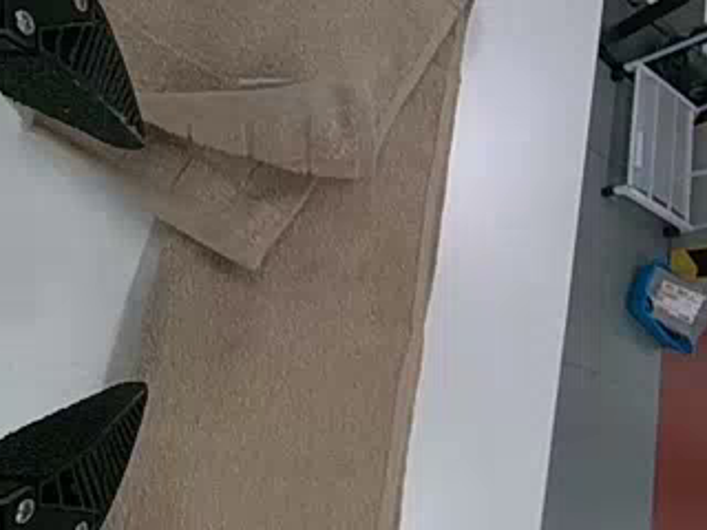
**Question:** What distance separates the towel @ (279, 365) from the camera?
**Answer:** 25.6 centimeters

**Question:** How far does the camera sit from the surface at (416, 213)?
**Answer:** 31.5 centimeters

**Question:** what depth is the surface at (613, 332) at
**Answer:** 169.3 centimeters

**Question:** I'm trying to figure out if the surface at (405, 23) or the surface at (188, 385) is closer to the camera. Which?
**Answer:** the surface at (188, 385)

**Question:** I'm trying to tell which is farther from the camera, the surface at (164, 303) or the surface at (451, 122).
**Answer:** the surface at (451, 122)

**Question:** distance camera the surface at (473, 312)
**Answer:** 33.9 centimeters

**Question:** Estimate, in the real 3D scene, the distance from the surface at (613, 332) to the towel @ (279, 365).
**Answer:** 172.5 centimeters

